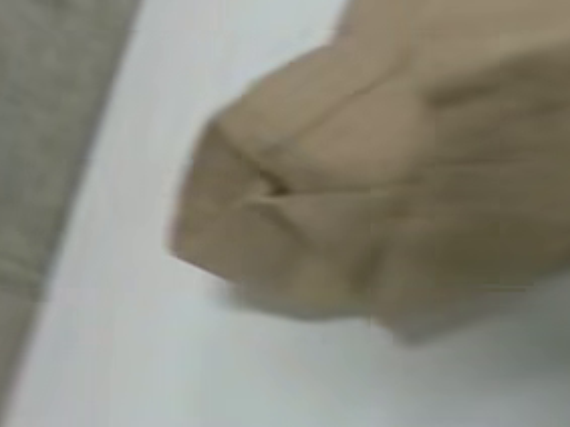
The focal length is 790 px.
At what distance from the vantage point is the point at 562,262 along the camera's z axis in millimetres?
266

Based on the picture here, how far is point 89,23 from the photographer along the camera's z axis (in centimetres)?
65.1

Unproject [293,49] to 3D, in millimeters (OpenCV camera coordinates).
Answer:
(5, -94, 448)

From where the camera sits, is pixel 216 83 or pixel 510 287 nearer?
pixel 510 287

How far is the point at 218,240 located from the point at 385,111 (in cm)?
10.7

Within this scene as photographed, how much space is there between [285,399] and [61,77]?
1.250 ft

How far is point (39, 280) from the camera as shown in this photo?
0.606m

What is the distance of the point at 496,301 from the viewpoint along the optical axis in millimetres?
281

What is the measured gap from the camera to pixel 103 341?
1.642ft

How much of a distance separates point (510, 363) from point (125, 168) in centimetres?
36.9

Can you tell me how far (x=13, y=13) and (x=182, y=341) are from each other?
12.73 inches

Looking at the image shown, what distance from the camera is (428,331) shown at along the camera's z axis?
301 millimetres

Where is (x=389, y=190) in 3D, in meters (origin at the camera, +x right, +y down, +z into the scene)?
(0.044, -0.010, 0.332)

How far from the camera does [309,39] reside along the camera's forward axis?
0.437 metres

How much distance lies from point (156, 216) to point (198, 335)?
112 millimetres

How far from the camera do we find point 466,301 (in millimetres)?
292

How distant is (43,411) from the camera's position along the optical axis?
532 millimetres

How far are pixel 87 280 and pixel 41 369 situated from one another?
0.067m

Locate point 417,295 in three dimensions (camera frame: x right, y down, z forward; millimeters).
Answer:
(52, 31, 309)
